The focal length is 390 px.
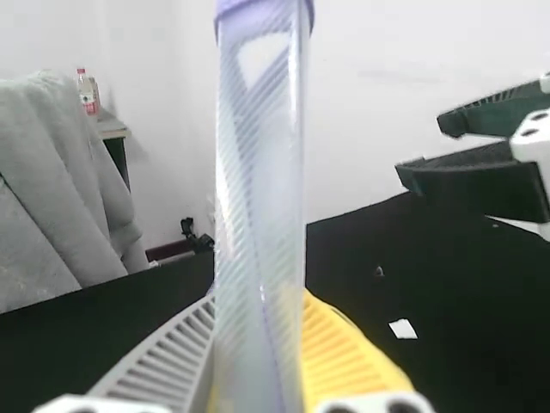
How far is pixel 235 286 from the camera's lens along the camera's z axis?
0.434 feet

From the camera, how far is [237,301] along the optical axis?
0.432ft

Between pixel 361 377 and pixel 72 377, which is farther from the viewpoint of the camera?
pixel 72 377

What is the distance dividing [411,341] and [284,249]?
365 millimetres

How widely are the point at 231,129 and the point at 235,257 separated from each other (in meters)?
0.044

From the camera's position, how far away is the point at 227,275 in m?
0.134

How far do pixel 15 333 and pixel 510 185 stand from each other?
19.52 inches

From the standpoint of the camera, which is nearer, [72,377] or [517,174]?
[517,174]

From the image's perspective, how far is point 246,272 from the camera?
0.131 meters

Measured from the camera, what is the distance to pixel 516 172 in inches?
5.44

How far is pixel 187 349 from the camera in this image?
125mm

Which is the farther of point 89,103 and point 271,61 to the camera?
point 89,103

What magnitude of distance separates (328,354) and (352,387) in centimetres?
1.7

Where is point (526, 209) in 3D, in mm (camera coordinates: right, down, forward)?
(94, 3, 142)

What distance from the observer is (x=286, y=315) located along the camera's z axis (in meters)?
0.129

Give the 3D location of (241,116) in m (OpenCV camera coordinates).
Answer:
(-0.008, -0.029, 0.134)

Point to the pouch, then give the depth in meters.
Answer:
(259, 198), 0.133 meters

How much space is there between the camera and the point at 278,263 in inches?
5.13
